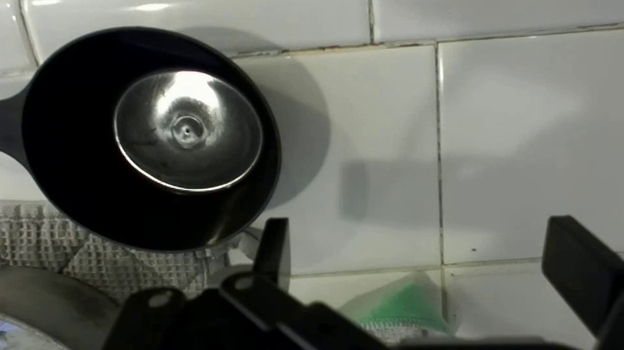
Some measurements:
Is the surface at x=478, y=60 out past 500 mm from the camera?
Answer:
Nope.
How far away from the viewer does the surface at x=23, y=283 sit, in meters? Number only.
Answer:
0.219
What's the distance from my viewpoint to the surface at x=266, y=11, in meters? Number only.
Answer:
0.218
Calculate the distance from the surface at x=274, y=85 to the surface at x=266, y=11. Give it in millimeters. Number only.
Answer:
34
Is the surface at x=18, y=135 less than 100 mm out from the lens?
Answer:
Nope.
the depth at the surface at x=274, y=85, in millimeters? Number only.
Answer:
226
